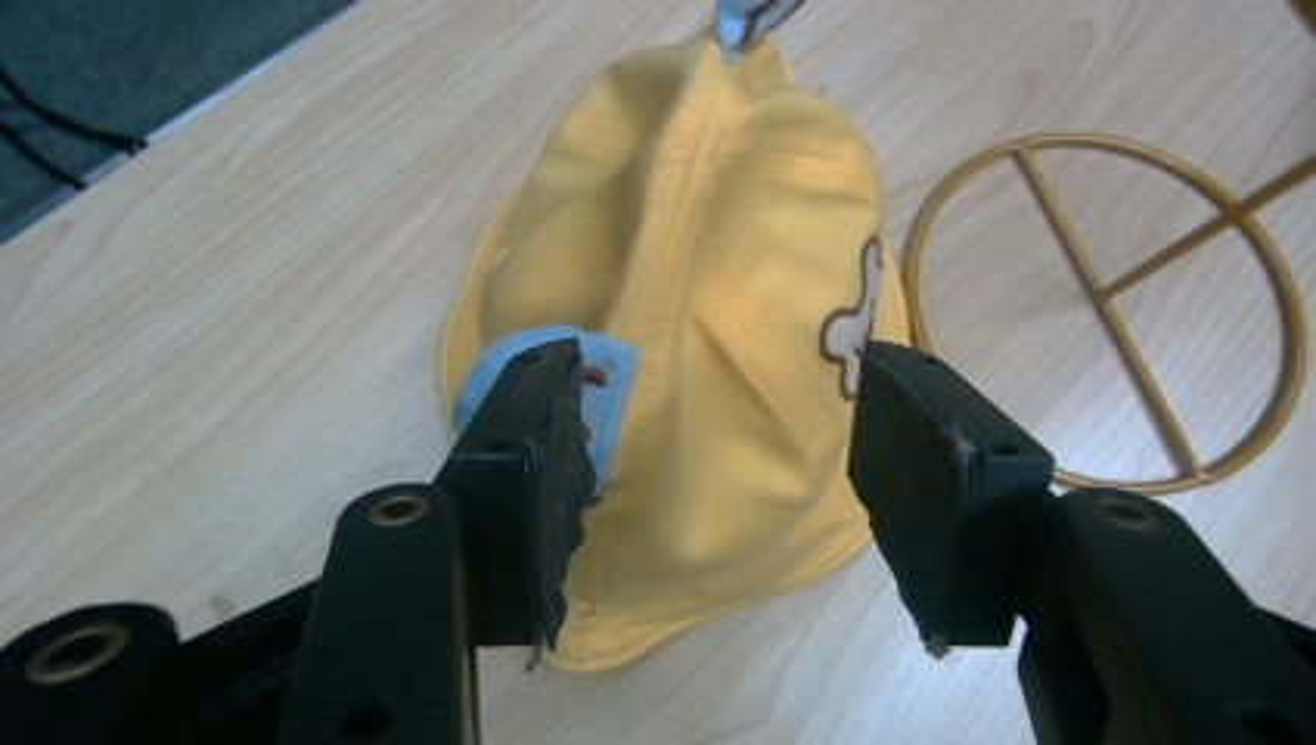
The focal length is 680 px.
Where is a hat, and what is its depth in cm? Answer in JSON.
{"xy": [684, 246], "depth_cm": 16.3}
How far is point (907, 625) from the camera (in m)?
0.25
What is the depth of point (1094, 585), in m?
0.06
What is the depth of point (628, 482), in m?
0.17
